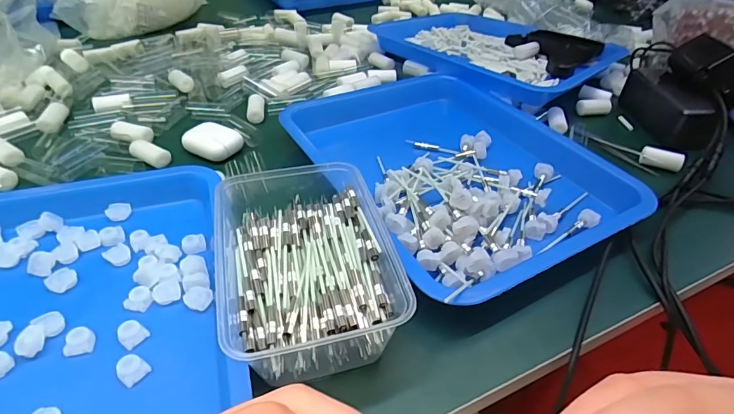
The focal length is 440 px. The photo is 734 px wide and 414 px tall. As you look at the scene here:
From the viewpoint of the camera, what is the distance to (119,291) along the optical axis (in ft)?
1.123

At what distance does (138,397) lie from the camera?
0.917 ft

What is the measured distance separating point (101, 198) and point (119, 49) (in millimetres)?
370

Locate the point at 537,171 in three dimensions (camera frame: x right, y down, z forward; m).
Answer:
(0.181, -0.038, 0.460)

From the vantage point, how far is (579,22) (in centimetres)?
72.6

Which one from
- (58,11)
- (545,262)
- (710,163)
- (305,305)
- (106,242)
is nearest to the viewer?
(305,305)

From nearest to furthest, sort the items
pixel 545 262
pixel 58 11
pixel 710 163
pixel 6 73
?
pixel 545 262 < pixel 710 163 < pixel 6 73 < pixel 58 11

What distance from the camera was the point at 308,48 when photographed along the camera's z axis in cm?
71.0

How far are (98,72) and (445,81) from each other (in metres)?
0.468

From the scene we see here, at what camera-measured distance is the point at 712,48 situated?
51.7cm

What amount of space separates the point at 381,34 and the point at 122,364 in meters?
0.570

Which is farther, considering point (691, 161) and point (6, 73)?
point (6, 73)

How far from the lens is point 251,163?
45.4 cm

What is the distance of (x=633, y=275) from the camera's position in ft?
1.219

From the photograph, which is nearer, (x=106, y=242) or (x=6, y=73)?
(x=106, y=242)

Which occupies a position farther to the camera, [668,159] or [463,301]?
[668,159]

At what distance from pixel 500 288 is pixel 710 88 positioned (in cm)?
41.2

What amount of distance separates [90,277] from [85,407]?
0.368 ft

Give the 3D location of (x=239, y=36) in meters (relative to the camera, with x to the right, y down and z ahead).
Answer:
(-0.208, -0.279, 0.735)

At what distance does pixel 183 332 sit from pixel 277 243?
89mm

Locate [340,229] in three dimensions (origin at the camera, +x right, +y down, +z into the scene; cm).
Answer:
(-1.9, 1.7, 33.3)

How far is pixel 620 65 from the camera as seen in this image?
0.658 metres

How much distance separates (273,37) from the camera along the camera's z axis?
708 millimetres
